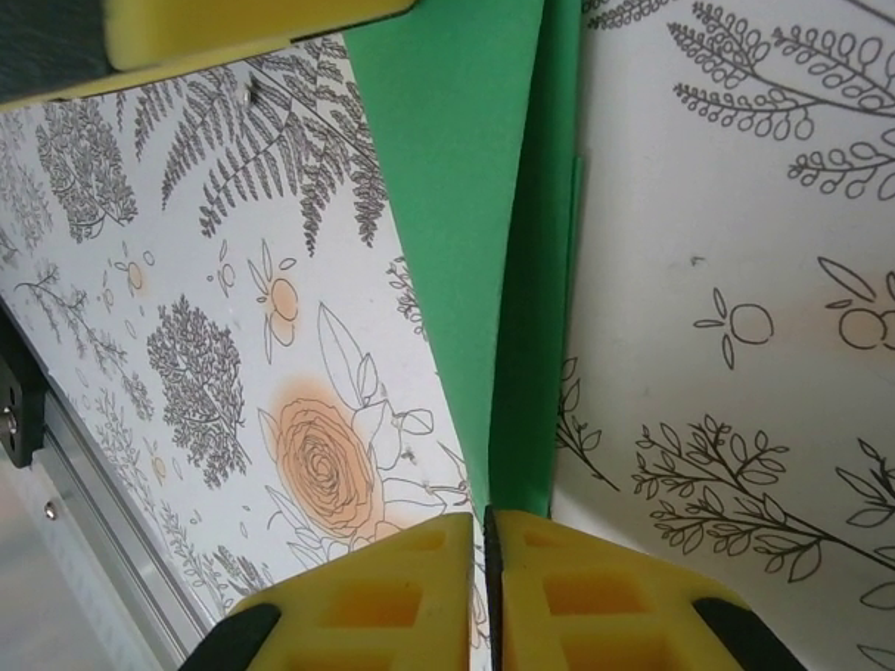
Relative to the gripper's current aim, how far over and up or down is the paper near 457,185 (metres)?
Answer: left 0.004 m, then up 0.051 m
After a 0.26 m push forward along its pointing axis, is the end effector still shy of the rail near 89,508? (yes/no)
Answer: no
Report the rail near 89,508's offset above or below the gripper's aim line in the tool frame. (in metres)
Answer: down 0.124 m
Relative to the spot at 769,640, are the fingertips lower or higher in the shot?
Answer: higher
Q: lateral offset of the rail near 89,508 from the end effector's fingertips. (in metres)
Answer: left 0.183 m
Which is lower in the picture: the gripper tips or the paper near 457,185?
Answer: the gripper tips
